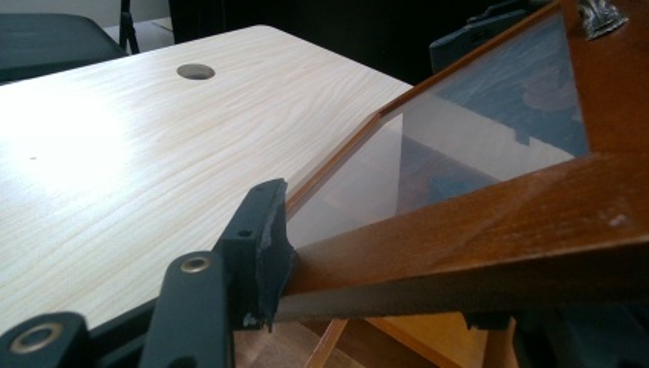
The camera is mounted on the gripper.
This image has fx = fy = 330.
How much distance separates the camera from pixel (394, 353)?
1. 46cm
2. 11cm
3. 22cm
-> 3. 22cm
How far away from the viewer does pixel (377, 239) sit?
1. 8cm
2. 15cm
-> 1. 8cm
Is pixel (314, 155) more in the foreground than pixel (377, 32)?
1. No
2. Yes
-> 2. Yes
